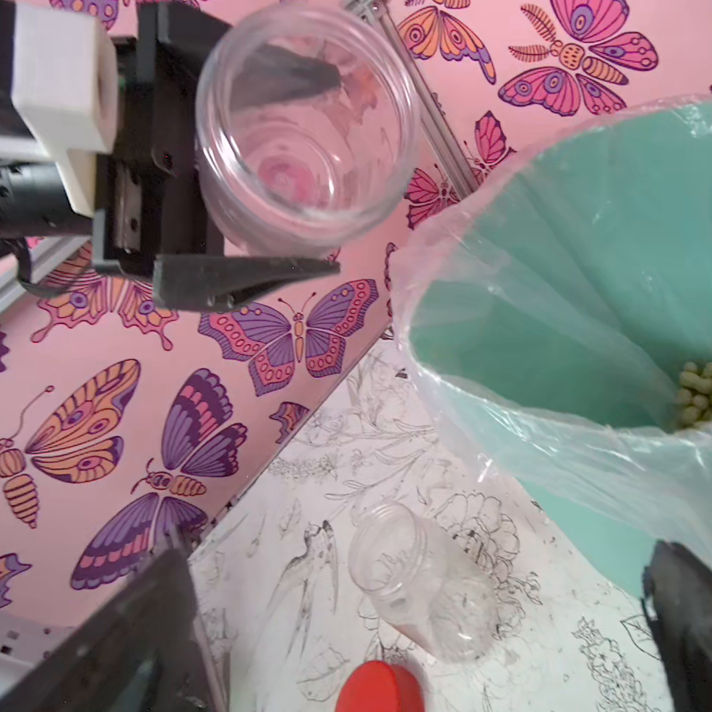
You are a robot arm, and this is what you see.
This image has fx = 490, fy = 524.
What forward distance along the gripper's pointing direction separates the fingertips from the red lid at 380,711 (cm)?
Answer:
14.4
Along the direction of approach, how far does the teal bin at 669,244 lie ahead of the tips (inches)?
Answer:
10.8
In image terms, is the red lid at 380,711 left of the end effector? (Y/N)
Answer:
Y
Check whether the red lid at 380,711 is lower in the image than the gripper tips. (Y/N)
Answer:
Y
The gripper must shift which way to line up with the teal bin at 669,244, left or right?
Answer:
right
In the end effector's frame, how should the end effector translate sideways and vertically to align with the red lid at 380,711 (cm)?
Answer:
left by 3.1, then down by 35.1
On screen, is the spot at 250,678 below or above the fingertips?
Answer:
below
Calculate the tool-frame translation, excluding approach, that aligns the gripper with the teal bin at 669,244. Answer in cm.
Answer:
right by 18.1, then down by 3.9
